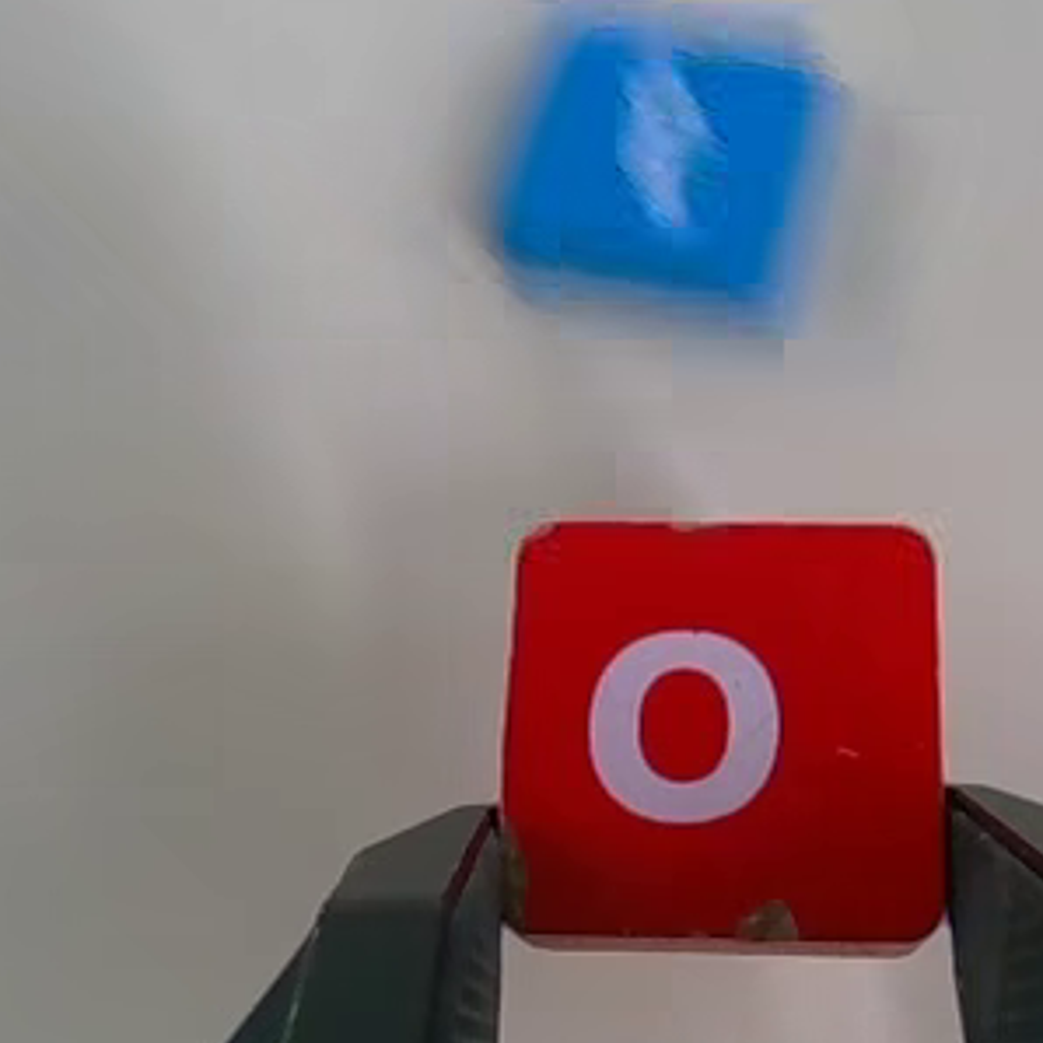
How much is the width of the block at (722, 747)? ~3.2 cm
